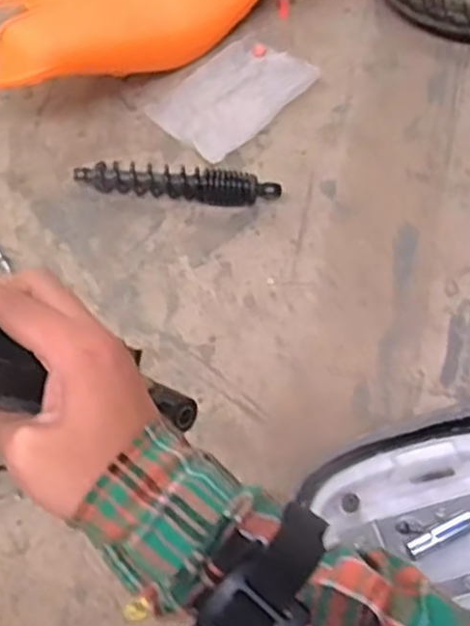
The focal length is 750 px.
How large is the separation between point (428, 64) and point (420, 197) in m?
0.269

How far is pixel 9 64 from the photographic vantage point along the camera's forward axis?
105.7cm

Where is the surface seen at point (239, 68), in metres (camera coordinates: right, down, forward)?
(0.007, -0.388, 1.212)

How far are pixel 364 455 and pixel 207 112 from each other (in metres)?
0.598

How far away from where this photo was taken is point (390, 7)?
127.0 centimetres

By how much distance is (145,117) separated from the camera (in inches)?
45.94

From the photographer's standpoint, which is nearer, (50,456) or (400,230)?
(50,456)

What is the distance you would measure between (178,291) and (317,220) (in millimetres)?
225

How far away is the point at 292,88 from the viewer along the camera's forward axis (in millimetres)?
1167

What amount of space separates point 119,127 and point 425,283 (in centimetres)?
51.6

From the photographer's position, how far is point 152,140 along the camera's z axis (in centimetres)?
114.0

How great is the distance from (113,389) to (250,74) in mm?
972

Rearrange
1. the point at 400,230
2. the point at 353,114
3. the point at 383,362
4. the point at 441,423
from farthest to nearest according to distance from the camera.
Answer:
1. the point at 353,114
2. the point at 400,230
3. the point at 383,362
4. the point at 441,423

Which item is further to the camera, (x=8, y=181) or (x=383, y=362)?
(x=8, y=181)

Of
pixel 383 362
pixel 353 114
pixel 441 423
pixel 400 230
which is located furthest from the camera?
pixel 353 114

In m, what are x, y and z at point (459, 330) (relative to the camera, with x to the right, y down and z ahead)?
(0.288, 0.023, 0.968)

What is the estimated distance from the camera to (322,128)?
116.0 cm

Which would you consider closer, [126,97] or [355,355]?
[355,355]

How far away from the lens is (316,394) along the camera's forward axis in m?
0.924

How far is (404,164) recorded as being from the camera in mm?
1116

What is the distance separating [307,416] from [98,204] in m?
0.437

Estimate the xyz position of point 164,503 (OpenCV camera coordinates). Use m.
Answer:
(-0.029, 0.078, 0.306)

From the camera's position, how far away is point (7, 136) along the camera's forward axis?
1156mm
